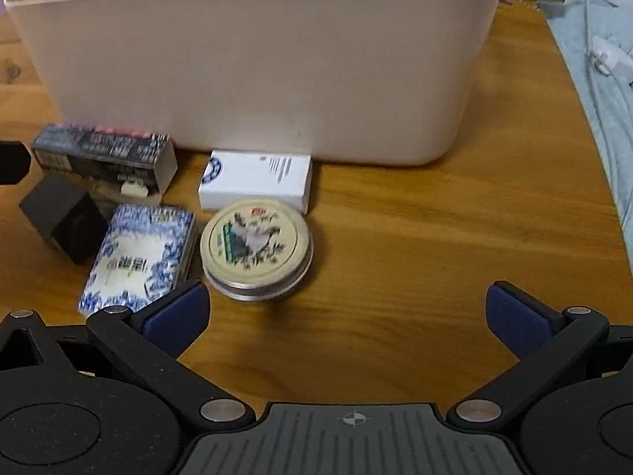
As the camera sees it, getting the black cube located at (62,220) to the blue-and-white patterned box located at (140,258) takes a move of 5.0 cm to the right, 1.6 cm down and 0.2 cm back.
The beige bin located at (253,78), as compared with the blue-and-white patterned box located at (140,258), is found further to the right in the image.
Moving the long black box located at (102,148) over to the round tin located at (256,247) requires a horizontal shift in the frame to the right.
